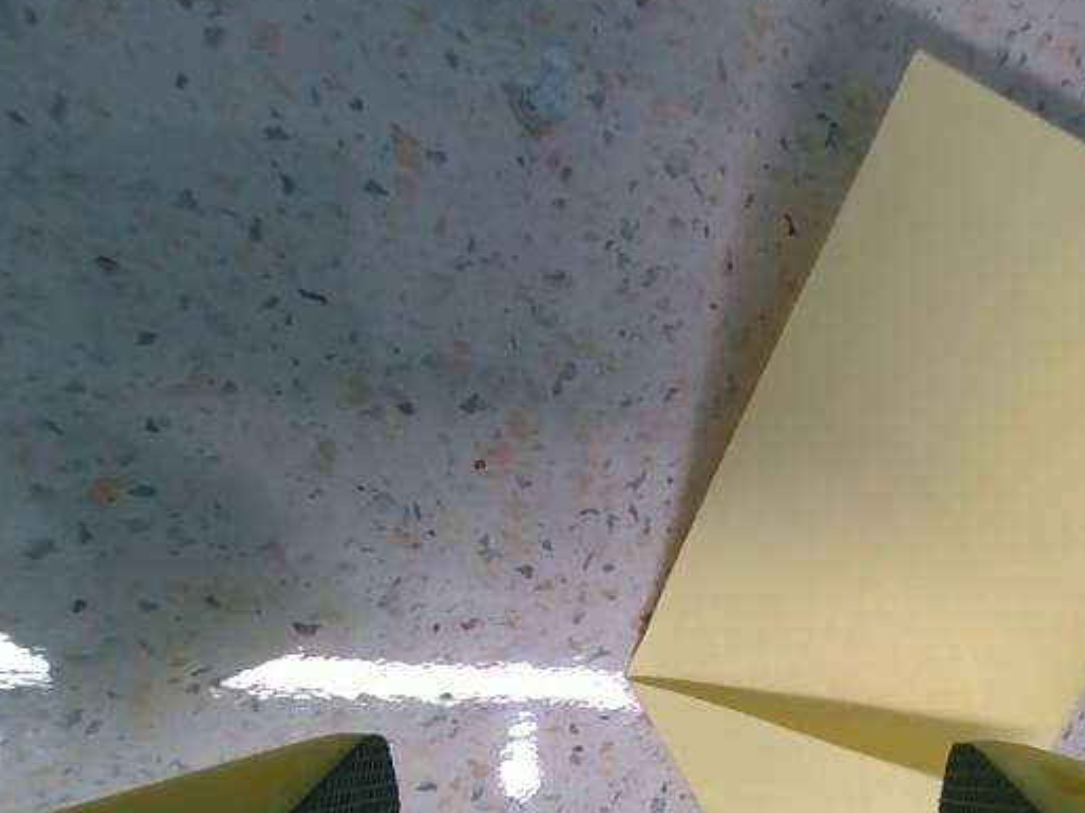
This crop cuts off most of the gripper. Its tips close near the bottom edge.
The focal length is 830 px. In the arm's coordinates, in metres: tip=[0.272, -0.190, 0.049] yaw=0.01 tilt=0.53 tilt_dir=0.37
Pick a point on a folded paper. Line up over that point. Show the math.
Folded paper: at (974, 455)
Where the gripper would land: (544, 630)
Gap right in the image ≈ 0.064 m
Gap up in the image ≈ 0.025 m
Image right, in the arm's axes = (cos(yaw), sin(yaw)) = (cos(0.01), sin(0.01)) = (1.000, 0.010)
Image up, in the arm's axes = (-sin(yaw), cos(yaw)) = (-0.010, 1.000)
Move = gap right × image right + gap up × image up = 0.064 × (1.000, 0.010) + 0.025 × (-0.010, 1.000) = (0.064, 0.026) m
New position = tip + move = (0.272, -0.190) + (0.064, 0.026) = (0.336, -0.164) m
Length of the move = √(0.064² + 0.026²) = 0.069 m
Lined up already (within 0.02 m)? 0.069 ≥ 0.02, so no
